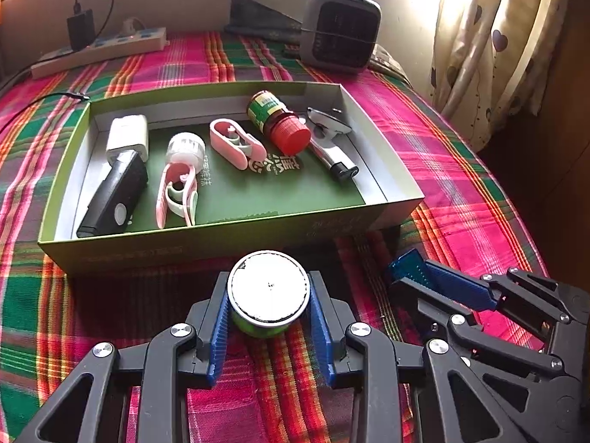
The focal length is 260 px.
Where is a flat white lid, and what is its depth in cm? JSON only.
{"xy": [269, 289], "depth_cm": 10.2}
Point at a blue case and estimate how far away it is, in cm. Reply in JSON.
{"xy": [409, 265], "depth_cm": 14.1}
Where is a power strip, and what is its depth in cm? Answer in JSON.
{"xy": [100, 50], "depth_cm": 30.7}
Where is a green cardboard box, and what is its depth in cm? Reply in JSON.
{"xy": [199, 242], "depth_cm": 13.1}
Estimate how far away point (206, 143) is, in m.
0.21
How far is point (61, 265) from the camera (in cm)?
11.7
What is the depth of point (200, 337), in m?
0.08
